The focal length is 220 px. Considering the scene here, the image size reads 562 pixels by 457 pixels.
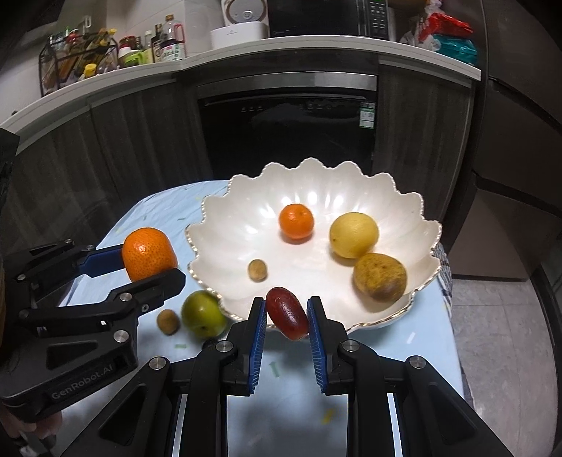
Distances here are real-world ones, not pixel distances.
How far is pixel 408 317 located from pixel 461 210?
2.183 ft

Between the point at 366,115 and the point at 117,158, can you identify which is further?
the point at 366,115

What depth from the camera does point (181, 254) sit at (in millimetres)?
304

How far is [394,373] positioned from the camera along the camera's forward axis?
0.199 feet

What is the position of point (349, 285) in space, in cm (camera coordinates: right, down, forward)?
(7.6, 6.3, 23.4)

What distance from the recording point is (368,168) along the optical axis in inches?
27.60

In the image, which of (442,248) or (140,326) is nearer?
(140,326)

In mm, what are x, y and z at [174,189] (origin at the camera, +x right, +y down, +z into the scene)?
(-242, -92, 465)

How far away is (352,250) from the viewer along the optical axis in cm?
23.6

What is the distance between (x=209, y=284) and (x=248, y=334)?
0.397 ft

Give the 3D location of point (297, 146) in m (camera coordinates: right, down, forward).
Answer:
(0.053, -0.274, 0.716)

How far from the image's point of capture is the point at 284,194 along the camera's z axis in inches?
13.72

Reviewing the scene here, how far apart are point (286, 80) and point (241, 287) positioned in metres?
0.620

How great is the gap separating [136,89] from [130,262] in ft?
1.998

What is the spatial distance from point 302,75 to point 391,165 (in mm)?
410

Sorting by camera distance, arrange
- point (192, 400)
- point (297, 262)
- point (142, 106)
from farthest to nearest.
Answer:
point (142, 106), point (297, 262), point (192, 400)

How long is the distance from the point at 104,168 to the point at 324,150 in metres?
0.652

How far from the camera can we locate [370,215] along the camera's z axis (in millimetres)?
309

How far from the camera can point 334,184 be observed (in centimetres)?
34.2

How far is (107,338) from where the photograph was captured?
6.1cm

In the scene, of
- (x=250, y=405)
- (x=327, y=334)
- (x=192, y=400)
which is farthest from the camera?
(x=250, y=405)

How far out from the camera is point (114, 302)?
82 mm
